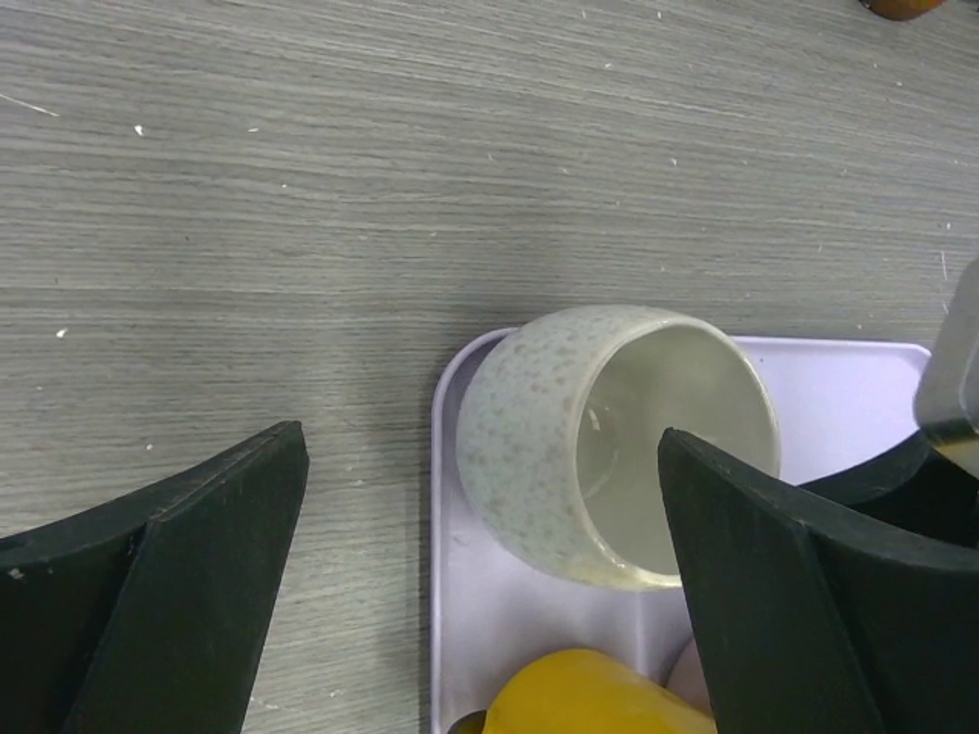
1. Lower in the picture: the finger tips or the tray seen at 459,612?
The tray seen at 459,612 is lower in the picture.
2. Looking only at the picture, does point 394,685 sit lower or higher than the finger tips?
In the picture, point 394,685 appears lower than the finger tips.
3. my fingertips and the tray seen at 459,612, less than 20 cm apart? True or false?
true
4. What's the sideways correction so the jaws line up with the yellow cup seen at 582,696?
For the yellow cup seen at 582,696: 1.4 in right.
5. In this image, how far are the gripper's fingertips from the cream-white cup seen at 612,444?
Around 4.3 in to the cream-white cup seen at 612,444.
